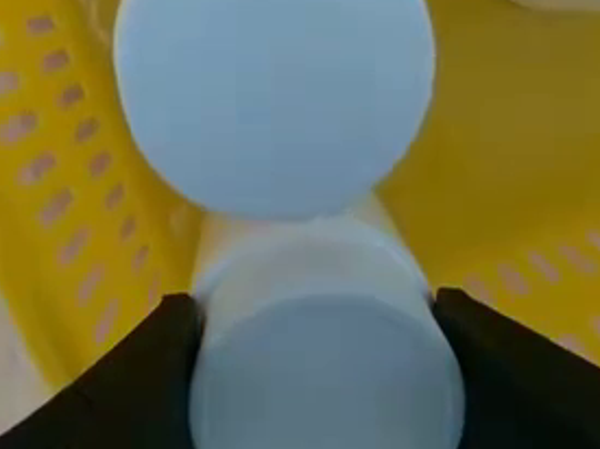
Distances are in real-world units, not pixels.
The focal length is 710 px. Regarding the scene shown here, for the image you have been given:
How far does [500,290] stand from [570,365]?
0.078 metres

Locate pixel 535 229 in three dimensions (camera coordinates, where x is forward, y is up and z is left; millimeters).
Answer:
(165, -1, -53)

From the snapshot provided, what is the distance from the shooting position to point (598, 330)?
137 mm

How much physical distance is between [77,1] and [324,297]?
85 mm

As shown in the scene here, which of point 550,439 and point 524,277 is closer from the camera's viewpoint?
point 550,439

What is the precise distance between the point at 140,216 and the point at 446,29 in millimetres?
74

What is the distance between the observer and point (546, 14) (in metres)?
0.151

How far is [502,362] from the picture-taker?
82 mm

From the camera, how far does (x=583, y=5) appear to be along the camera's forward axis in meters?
0.125

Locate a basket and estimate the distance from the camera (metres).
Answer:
(498, 120), 0.157 metres

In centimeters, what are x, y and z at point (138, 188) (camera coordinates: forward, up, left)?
(14.1, 0.7, 3.3)

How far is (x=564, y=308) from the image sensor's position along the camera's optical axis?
0.478ft

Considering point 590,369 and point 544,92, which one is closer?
point 590,369

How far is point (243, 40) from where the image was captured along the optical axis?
0.074m

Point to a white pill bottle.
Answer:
[326,393]

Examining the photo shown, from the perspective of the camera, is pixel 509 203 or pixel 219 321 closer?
pixel 219 321

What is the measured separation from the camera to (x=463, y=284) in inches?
6.34

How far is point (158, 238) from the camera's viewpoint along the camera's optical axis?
5.71 inches

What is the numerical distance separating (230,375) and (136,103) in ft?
0.110
